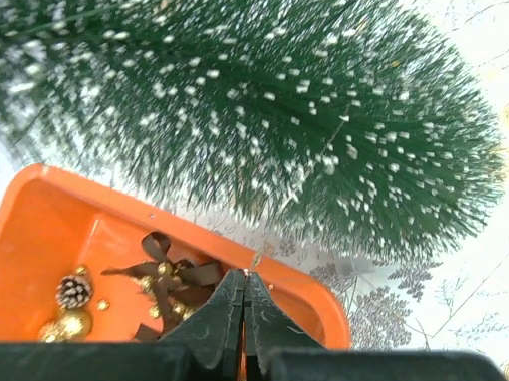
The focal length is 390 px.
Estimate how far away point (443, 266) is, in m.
0.34
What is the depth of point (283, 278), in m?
0.28
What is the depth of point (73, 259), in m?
0.49
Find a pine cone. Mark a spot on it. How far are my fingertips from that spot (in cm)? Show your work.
Where the fingertips would meet: pixel (243, 282), depth ≈ 14.9 cm
Pine cone: pixel (73, 295), depth ≈ 45.3 cm
Ahead = object depth − fingertip depth = 45.3 − 14.9 = 30.4 cm
Right of the fingertips ≈ -20.1 cm
Down from the fingertips ≈ 5.5 cm
Total distance = √(ahead² + right² + down²) = √(30.4² + (-20.1)² + 5.5²) = 36.9 cm
